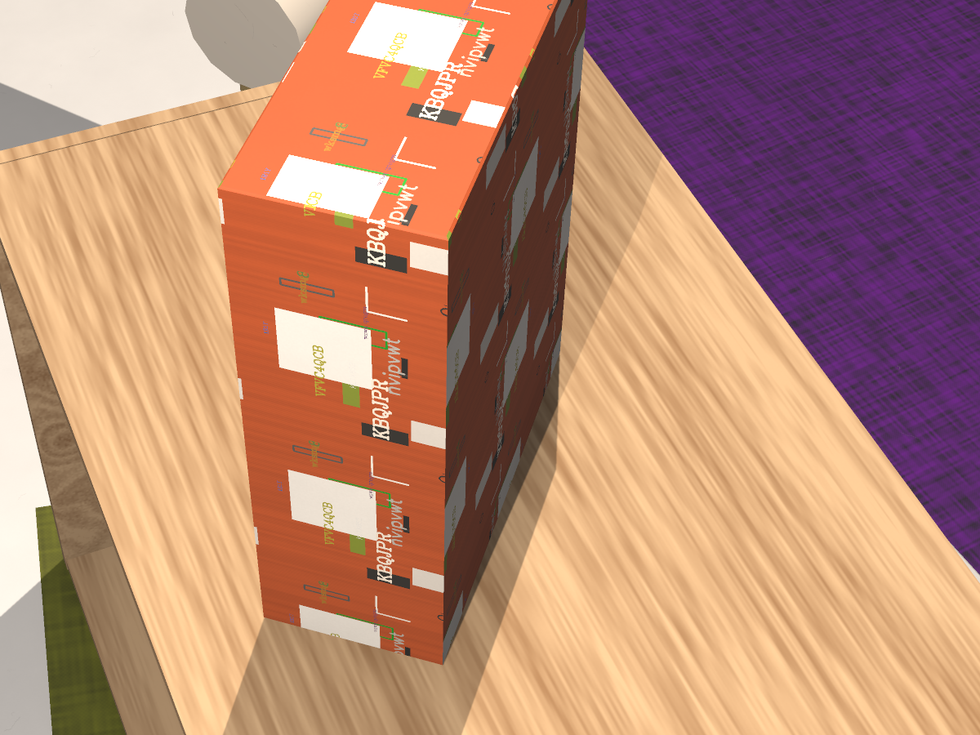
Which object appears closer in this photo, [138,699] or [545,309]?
[545,309]

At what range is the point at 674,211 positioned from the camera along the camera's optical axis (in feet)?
2.69

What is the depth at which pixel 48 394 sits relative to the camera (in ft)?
3.08

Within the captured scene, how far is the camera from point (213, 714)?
64.2cm

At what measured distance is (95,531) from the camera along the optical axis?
40.42 inches

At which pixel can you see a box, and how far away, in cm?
(399,301), 53.0 cm

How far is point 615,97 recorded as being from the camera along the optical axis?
86.9 centimetres

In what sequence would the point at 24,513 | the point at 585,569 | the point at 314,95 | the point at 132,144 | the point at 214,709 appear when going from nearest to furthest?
the point at 314,95, the point at 214,709, the point at 585,569, the point at 132,144, the point at 24,513

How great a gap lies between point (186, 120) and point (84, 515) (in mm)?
264

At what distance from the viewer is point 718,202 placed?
2.22 metres

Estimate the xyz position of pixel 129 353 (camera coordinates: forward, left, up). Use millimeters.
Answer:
(754, 144, 6)

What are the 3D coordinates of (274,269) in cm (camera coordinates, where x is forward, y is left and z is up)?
(53.6, 6.1, 2.8)

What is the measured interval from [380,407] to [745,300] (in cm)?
26.1

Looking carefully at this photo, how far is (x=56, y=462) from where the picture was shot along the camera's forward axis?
976 mm

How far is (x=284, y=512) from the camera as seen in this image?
2.032ft

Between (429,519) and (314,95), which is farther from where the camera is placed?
(429,519)

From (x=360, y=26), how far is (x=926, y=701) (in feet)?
0.99
